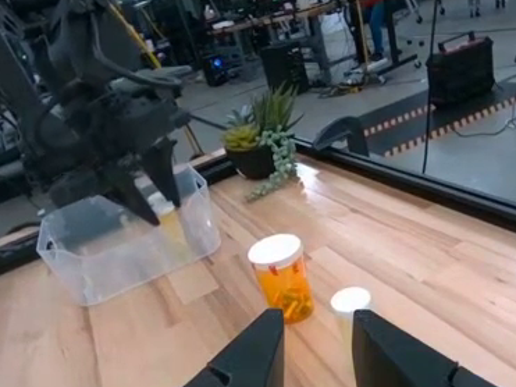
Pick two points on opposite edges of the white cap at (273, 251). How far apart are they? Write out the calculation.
True span ≈ 4.7 cm
Edge pixels: (249, 251), (302, 251)
Span in the image = 302 - 249 = 53 px
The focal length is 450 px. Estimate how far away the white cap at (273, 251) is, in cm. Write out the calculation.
Depth = focal length × true span / span in the image = 450 × 4.7 / 53 = 39.9 cm
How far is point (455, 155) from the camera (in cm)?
273.7
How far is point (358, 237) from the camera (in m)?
0.493
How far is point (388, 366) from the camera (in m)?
0.080
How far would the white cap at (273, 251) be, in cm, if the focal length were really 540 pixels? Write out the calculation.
Depth = focal length × true span / span in the image = 540 × 4.7 / 53 = 47.9 cm
